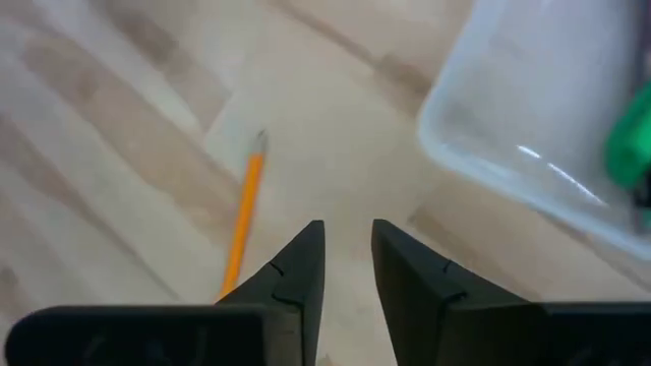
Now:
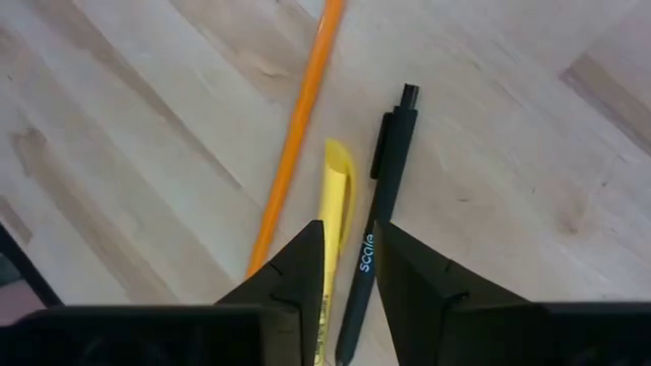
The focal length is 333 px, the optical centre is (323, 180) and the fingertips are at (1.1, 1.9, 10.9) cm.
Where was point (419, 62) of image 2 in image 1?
[317, 205]
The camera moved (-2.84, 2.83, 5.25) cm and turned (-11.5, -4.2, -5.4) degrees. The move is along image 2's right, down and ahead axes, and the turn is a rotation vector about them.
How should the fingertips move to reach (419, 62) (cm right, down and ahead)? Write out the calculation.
In image 1: (317, 205)
Lens distortion: small
With the camera's turn undone = (317, 205) rotated by (11.5, 4.2, 5.4) degrees = (342, 138)
Disparity in x = 342 - 419 = -77 px
Pixels from centre = 342 - 323 = 19 px
Depth = (focal length * move right - pixels from centre * move ahead) / disparity = (333 * (-2.84) - 19 * 5.25) / (-77) = (-945.72 - 99.75) / (-77) = -1045.47 / (-77) = 13.6 cm
Right of the camera = (x - centre x) * depth / focal length = (419 - 323) * 13.6 / 333 = 3.9 cm
Down from the camera = (y - centre y) * depth / focal length = (62 - 180) * 13.6 / 333 = -4.8 cm
Offset = (right, down, depth) - fingertips = (3.9, -4.8, 13.6) - (1.1, 1.9, 10.9) = (2.8, -6.7, 2.7) cm
Is that point where the fingertips would close? no
